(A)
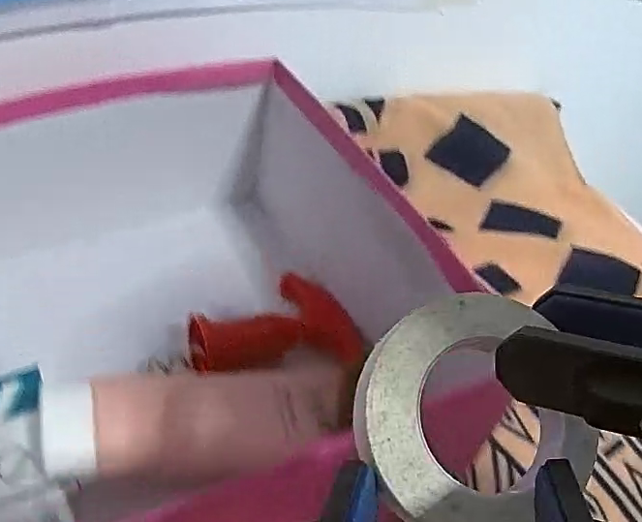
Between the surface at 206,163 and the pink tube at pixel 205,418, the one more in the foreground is the pink tube at pixel 205,418.
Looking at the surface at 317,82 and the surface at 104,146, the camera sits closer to the surface at 104,146.
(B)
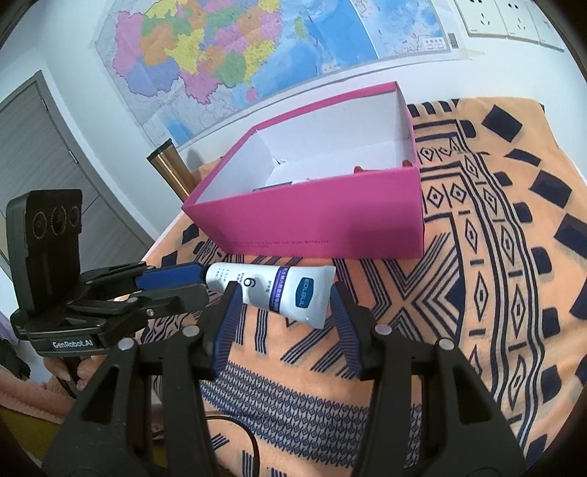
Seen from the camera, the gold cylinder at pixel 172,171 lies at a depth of 51.2 cm.
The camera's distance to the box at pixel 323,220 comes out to 19.8 cm.
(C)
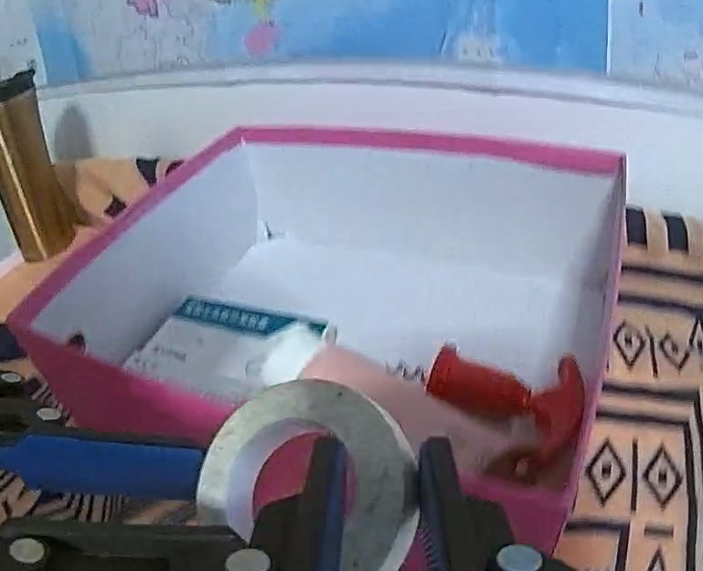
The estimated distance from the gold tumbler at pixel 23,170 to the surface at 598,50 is 51.2 cm.
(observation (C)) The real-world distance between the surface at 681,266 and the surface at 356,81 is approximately 26.8 cm.
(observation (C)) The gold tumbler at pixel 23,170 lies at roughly 48.6 cm from the camera.
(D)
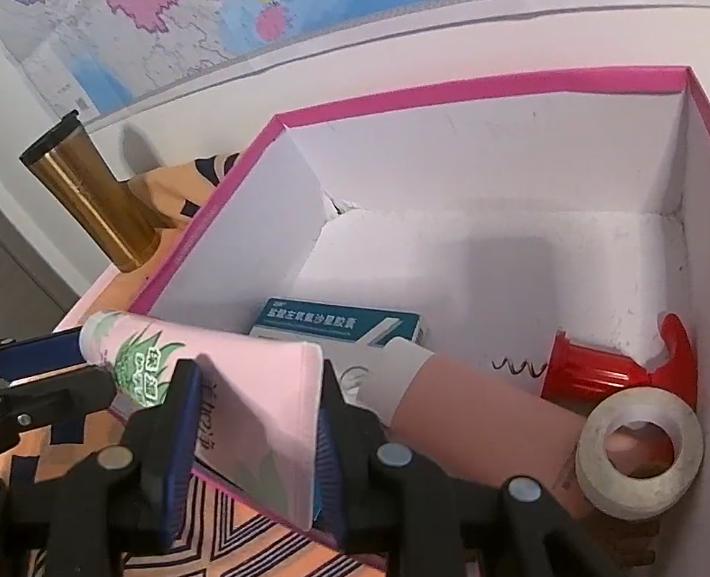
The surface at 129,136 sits 50.9 cm from the camera.
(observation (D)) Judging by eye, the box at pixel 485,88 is 22.5 cm from the camera.
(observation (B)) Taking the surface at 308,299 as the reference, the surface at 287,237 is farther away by 12.8 cm.
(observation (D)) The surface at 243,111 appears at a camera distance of 39.5 cm.
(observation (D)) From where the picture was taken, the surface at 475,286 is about 26.8 cm away.
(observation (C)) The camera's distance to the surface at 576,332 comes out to 33.2 cm.
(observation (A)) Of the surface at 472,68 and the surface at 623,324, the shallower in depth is the surface at 623,324.
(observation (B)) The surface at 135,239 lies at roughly 122.4 cm from the camera.
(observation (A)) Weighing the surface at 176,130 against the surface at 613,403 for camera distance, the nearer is the surface at 613,403.
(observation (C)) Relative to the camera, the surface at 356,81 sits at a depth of 41.1 cm.
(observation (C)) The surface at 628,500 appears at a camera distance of 24.0 cm.
